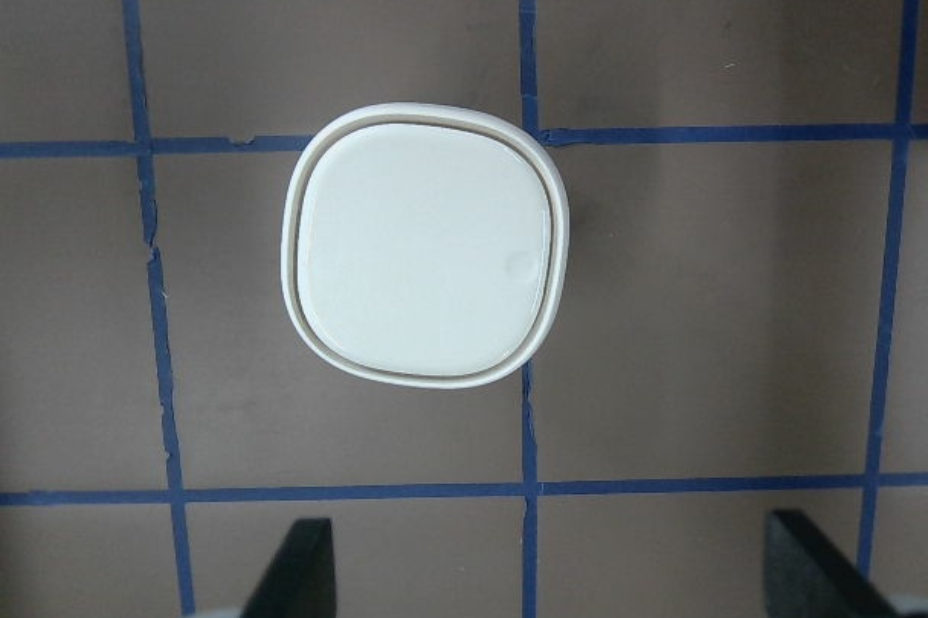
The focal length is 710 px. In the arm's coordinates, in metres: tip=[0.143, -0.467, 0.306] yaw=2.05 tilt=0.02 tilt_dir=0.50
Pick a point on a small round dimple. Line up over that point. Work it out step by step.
Small round dimple: pixel (522, 261)
Going straight down, the gripper lands at: (518, 356)
Offset right in the picture ≈ 0.002 m
Offset up in the picture ≈ 0.044 m
Picture right, in the arm's axes = (cos(yaw), sin(yaw)) = (cos(2.05), sin(2.05)) = (-0.461, 0.887)
Picture up, in the arm's axes = (-sin(yaw), cos(yaw)) = (-0.887, -0.461)
Move = offset right * picture right + offset up * picture up = 0.002 * (-0.461, 0.887) + 0.044 * (-0.887, -0.461) = (-0.040, -0.019) m
New position = tip + move = (0.143, -0.467) + (-0.040, -0.019) = (0.103, -0.486) m
Length of the move = sqrt((-0.040)^2 + (-0.019)^2) = 0.044 m
Already lined up (within 0.02 m)? 0.044 >= 0.02, so no
